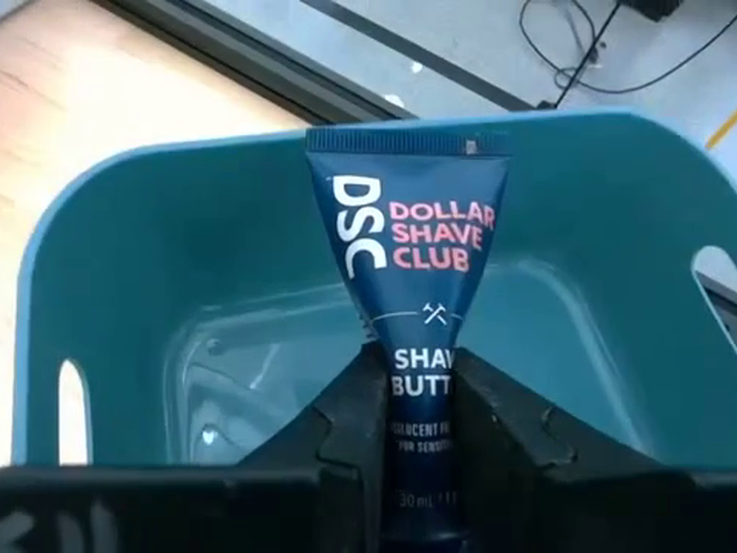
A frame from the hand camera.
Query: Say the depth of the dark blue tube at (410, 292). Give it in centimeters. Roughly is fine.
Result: 9 cm or so.
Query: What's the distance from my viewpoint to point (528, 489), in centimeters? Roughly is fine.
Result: About 6 cm.
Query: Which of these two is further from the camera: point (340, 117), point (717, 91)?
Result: The more distant is point (717, 91).
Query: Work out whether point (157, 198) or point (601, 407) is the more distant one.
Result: Point (601, 407) sits farther back.
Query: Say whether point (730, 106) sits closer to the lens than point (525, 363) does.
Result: no
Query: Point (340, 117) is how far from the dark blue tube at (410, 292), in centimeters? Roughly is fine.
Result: That's roughly 17 cm.
